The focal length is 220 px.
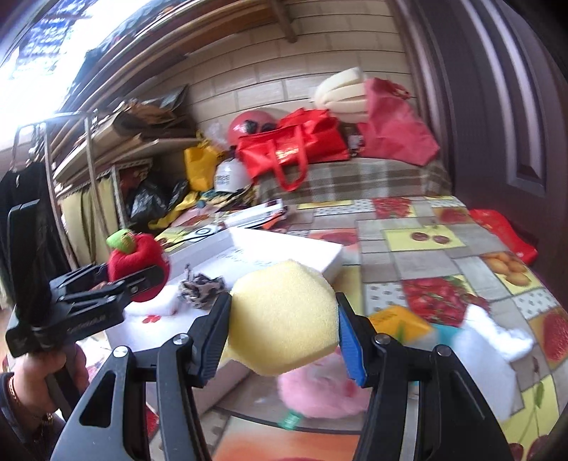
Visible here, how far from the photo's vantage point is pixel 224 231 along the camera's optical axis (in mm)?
438

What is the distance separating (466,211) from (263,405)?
0.606m

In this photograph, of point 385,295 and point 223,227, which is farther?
point 223,227

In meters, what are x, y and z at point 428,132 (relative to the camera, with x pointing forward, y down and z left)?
(0.551, -0.363, -0.495)

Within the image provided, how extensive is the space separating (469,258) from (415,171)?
453 millimetres

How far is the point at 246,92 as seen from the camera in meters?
0.979

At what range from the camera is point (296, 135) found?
70.0 cm

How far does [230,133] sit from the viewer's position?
2.979 ft

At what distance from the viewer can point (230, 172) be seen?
0.927 meters

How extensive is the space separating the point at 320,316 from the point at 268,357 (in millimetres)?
32

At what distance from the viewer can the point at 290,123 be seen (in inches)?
29.18

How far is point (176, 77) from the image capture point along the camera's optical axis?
99.7cm

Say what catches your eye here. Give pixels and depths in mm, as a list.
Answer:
- yellow sponge (284, 316): 99 mm

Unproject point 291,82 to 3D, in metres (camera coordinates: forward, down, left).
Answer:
(0.911, -0.812, -0.048)

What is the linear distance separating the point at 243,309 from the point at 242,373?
3.95 inches

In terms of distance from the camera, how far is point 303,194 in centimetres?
78.8

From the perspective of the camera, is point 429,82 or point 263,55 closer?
point 429,82

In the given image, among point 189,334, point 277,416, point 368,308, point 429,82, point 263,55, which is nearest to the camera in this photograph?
point 189,334
